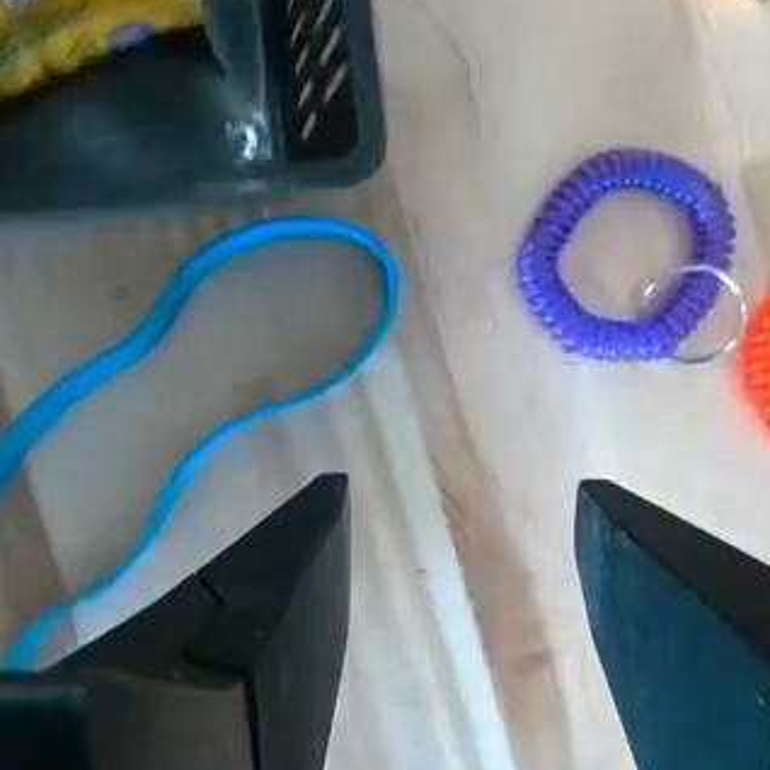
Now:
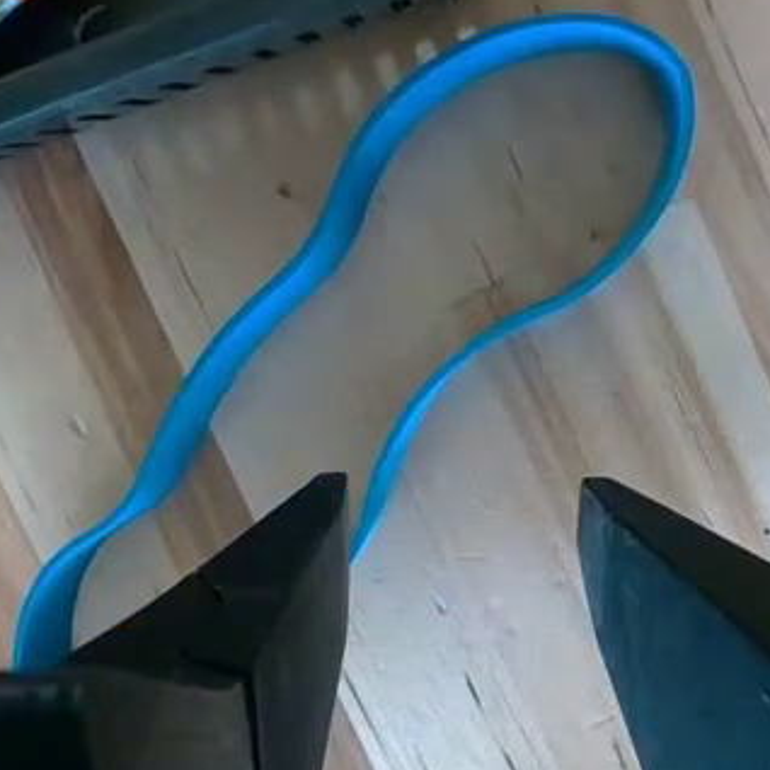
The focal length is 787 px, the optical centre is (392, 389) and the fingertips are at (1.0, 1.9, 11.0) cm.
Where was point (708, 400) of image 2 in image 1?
[393, 480]
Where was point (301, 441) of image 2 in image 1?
[97, 475]
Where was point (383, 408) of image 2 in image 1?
[169, 453]
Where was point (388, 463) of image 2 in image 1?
[167, 495]
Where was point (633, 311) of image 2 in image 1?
[351, 414]
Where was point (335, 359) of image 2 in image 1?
[138, 415]
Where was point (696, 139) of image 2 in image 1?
[400, 306]
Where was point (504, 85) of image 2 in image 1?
[287, 251]
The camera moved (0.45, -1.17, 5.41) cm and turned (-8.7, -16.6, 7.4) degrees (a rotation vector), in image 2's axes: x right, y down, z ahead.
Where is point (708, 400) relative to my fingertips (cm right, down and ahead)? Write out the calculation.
In image 1: (393, 480)
Lens distortion: small
With the camera's turn undone = (393, 480) rotated by (8.7, 16.6, -7.4) degrees = (631, 345)
Parallax in x = 631 − 708 = -77 px
Pixels from centre = 631 − 392 = 239 px
Depth = (focal length × move right − pixels from centre × move ahead) / parallax = (787 × 0.45 − 239 × 5.41) / (-77) = (354.15 − 1292.99) / (-77) = -938.84 / (-77) = 12.2 cm
Right of the camera = (x − centre x) × depth / focal length = (708 − 392) × 12.2 / 787 = 4.9 cm
Down from the camera = (y − centre y) × depth / focal length = (400 − 389) × 12.2 / 787 = 0.2 cm
Offset = (right, down, depth) − fingertips = (4.9, 0.2, 12.2) − (1.0, 1.9, 11.0) = (3.9, -1.7, 1.2) cm
Between the fingers? no
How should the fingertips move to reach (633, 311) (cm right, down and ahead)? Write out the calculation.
In image 1: (351, 414)
Lens distortion: small
With the camera's turn undone = (351, 414) rotated by (8.7, 16.6, -7.4) degrees = (579, 283)
Parallax in x = 579 − 633 = -54 px
Pixels from centre = 579 − 392 = 187 px
Depth = (focal length × move right − pixels from centre × move ahead) / parallax = (787 × 0.45 − 187 × 5.41) / (-54) = (354.15 − 1011.67) / (-54) = -657.52 / (-54) = 12.2 cm
Right of the camera = (x − centre x) × depth / focal length = (633 − 392) × 12.2 / 787 = 3.7 cm
Down from the camera = (y − centre y) × depth / focal length = (311 − 389) × 12.2 / 787 = -1.2 cm
Offset = (right, down, depth) − fingertips = (3.7, -1.2, 12.2) − (1.0, 1.9, 11.0) = (2.7, -3.1, 1.2) cm
Between the fingers? no
